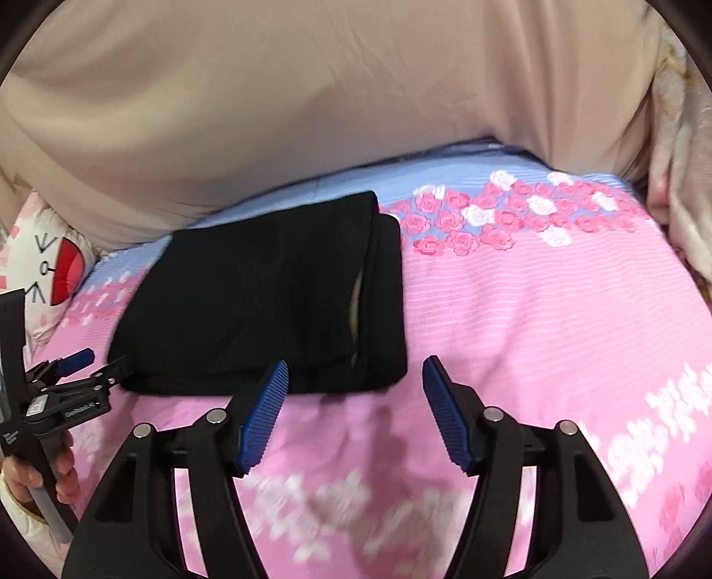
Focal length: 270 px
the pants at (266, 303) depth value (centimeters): 18.4
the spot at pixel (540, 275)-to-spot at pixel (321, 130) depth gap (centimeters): 7.5
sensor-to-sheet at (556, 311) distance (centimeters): 17.1
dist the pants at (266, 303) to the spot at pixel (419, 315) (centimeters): 11.4
